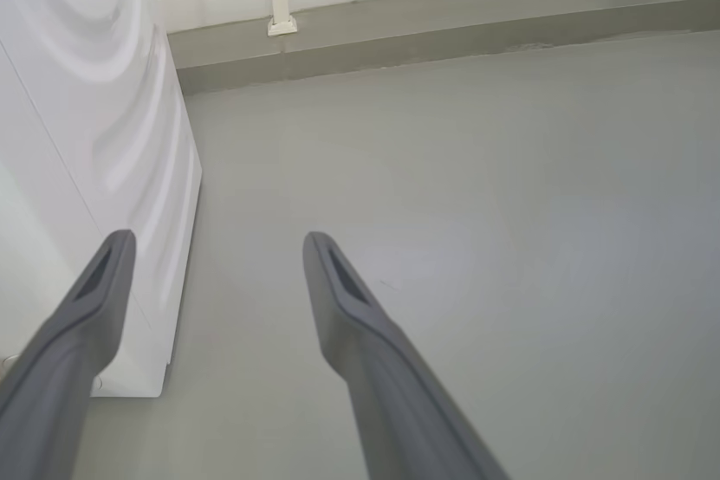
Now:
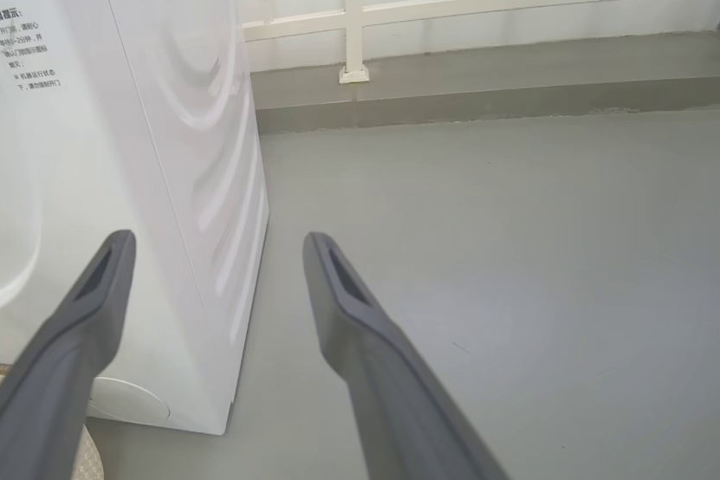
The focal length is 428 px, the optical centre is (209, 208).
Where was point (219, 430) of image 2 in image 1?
[155, 392]
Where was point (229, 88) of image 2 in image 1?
[135, 39]
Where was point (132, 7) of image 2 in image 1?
out of view
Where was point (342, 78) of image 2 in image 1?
[270, 30]
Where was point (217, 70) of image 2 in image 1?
[117, 18]
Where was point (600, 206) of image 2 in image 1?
[516, 140]
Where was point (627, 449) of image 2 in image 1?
[542, 366]
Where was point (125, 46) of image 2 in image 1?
out of view
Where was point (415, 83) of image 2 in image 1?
[342, 31]
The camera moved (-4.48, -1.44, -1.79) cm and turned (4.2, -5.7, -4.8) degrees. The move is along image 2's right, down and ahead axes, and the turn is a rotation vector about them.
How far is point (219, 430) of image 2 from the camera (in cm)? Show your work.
In image 1: (155, 392)
Lens distortion: small
Without the rotation = (155, 392) rotated by (-4.2, 5.7, 4.8) degrees = (180, 425)
Shift in x = 180 − 219 = -39 px
Pixels from centre = 180 − 209 = -29 px
Depth = (focal length × move right − pixels from centre × move ahead) ÷ shift = (428 × (-4.48) − (-29) × (-1.79)) ÷ (-39) = (-1917.44 − 51.91) ÷ (-39) = -1969.35 ÷ (-39) = 50.5 cm
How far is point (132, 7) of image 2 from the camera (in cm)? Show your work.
In image 1: out of view, so can't triangulate
Depth by eye ≈ 29.4 cm
